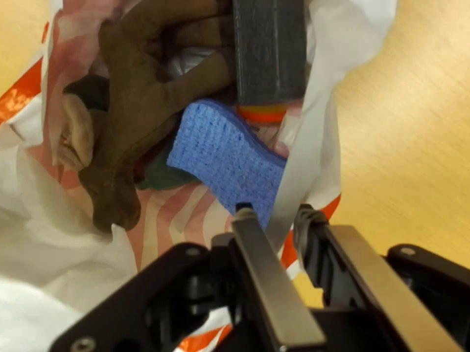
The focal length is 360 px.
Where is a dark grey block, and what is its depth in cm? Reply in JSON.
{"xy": [272, 53], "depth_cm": 25.9}
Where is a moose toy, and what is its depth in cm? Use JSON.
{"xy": [134, 112], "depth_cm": 28.5}
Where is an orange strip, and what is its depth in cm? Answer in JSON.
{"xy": [264, 114], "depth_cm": 30.2}
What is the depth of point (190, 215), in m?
0.359
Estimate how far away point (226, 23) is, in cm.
28.2
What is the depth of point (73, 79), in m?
0.303
